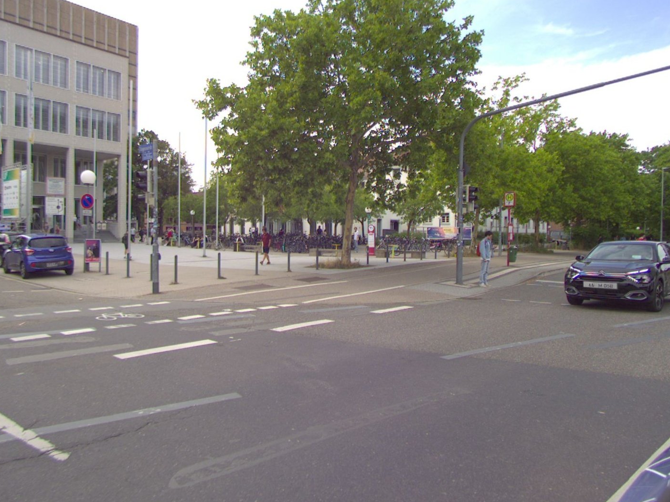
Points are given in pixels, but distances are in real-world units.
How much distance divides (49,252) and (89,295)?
217 inches

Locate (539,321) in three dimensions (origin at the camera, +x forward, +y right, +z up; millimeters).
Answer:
(9167, 3686, -1221)

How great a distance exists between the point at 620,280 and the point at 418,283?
5.92 metres

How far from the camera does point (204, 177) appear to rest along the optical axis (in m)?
30.1

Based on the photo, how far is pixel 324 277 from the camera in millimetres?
16173

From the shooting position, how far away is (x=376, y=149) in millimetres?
19978

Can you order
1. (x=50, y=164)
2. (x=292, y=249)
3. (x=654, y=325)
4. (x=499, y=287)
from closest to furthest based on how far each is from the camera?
(x=654, y=325) < (x=499, y=287) < (x=292, y=249) < (x=50, y=164)

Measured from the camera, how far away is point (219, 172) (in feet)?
60.9

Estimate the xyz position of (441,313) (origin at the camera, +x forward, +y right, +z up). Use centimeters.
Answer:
(995, 213, -121)

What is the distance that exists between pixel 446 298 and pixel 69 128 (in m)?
42.9

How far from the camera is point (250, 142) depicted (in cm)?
1566

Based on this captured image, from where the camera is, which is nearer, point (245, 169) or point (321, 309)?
point (321, 309)

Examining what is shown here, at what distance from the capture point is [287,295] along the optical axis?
12336mm

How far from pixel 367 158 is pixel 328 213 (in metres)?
19.9

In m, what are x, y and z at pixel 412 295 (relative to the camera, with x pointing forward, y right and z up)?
(13.36, 2.09, -1.15)

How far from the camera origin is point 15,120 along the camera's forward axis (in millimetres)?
39190

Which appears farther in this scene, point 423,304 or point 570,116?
point 570,116

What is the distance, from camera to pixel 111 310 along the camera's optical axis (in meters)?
9.27

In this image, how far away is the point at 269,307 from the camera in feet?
33.9

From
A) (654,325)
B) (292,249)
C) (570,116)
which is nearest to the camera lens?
(654,325)

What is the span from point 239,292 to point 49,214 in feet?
144

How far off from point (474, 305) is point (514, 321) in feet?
7.88
